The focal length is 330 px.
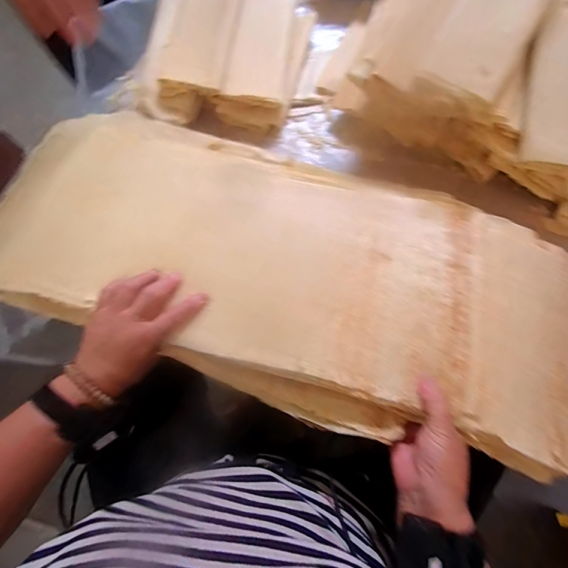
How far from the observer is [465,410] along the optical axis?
0.349 meters

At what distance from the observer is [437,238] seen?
428mm

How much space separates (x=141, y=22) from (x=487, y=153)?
2.240ft

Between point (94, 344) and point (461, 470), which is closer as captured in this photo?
point (461, 470)

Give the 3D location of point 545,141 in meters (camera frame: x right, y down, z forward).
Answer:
(0.364, -0.197, 0.444)

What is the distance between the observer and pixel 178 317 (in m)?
0.413

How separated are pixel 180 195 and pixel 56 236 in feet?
0.598

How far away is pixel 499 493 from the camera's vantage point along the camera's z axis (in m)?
0.720

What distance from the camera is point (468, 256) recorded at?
417 mm

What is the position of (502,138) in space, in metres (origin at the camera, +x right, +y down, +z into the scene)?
(0.305, -0.203, 0.448)

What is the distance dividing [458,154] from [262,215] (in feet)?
1.030

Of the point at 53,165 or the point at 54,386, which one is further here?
the point at 53,165

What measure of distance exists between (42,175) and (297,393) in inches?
20.17

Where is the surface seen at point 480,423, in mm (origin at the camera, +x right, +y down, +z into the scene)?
(209, 148, 345)

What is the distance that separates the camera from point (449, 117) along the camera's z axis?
1.462ft

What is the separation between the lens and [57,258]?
0.468 meters

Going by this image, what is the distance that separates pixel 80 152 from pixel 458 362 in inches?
23.73

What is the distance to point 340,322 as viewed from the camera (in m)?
0.396

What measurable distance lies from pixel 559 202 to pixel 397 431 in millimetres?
399

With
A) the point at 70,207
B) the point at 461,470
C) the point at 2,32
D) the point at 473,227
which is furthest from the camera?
the point at 2,32

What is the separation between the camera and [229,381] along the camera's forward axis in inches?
16.44

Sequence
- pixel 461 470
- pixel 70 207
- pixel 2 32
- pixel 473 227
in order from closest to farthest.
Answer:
pixel 461 470 < pixel 473 227 < pixel 70 207 < pixel 2 32

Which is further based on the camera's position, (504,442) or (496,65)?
(496,65)
